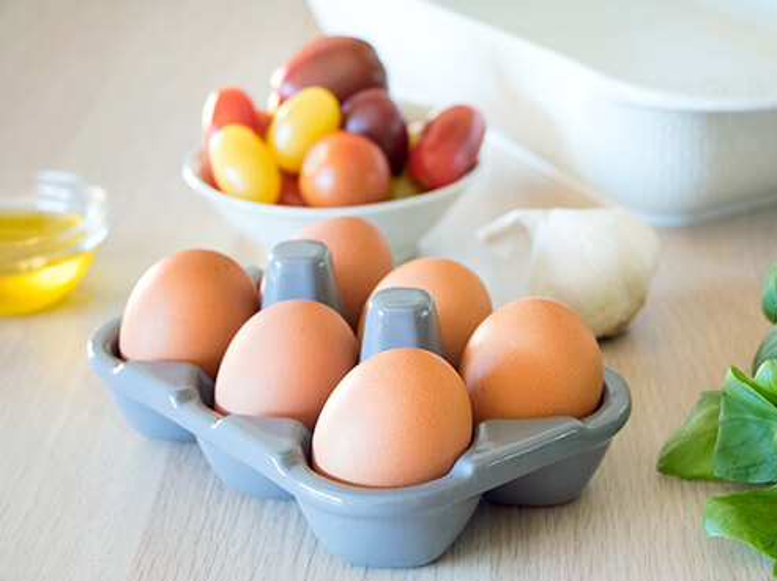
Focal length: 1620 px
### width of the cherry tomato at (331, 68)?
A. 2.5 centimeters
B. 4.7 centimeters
A

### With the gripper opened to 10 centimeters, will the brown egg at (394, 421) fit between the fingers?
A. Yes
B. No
A

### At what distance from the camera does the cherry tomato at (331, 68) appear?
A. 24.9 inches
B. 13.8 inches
A

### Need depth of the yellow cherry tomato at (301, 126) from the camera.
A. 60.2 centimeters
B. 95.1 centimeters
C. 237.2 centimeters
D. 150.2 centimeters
A

